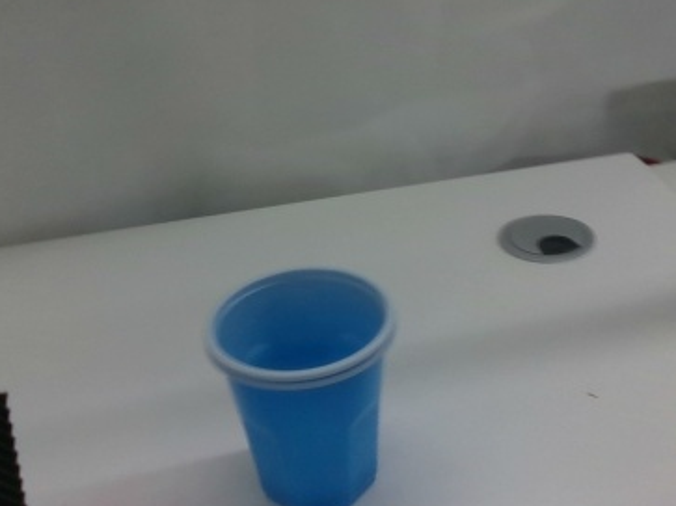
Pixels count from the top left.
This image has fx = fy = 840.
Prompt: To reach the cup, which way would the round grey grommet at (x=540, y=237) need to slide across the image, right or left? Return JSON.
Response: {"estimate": "left"}

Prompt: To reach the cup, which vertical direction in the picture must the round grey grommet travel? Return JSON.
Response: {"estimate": "down"}

